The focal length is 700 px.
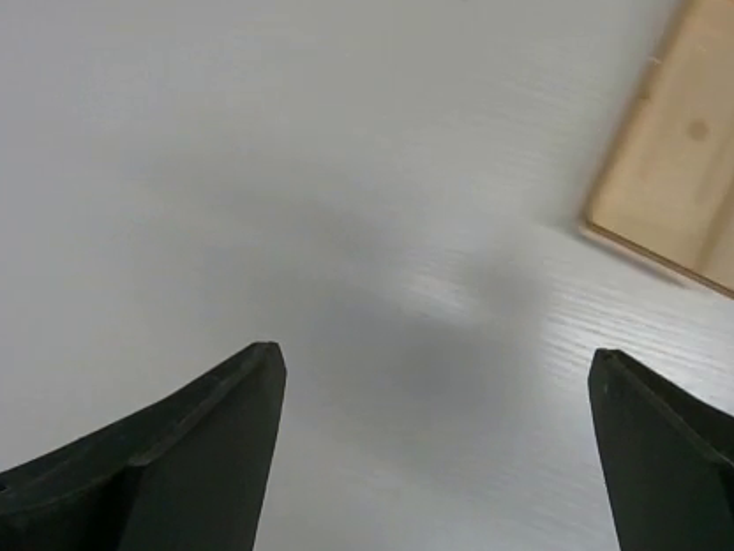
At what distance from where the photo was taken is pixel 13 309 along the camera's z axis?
404mm

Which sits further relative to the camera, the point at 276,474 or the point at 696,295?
the point at 276,474

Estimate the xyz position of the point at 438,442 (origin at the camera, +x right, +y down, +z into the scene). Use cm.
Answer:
(3.7, 8.6, 35.9)

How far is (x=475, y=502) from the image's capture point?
355mm

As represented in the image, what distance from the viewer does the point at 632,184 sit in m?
0.342

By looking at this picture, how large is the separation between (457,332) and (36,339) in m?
0.232

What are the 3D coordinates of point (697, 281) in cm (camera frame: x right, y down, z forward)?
(16.8, 0.3, 33.6)

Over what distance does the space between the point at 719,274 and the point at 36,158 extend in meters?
0.372

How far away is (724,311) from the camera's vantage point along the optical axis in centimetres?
33.3

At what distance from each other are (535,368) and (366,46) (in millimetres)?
191

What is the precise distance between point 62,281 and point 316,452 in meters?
0.169

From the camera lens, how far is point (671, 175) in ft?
1.109

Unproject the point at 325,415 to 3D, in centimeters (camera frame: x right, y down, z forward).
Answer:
(-2.1, 7.4, 37.0)

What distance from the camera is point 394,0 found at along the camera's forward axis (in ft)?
1.206

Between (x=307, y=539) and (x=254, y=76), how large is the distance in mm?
248

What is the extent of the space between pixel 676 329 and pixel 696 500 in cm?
27.2

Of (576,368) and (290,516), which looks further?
(290,516)

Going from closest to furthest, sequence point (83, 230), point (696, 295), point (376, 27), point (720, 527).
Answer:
point (720, 527), point (696, 295), point (376, 27), point (83, 230)

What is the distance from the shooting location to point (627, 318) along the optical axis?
342mm

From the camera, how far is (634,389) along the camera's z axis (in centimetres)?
11.8

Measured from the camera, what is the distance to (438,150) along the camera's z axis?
1.186 feet

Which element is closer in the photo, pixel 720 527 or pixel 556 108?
pixel 720 527

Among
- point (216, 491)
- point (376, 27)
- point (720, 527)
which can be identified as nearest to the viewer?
point (720, 527)
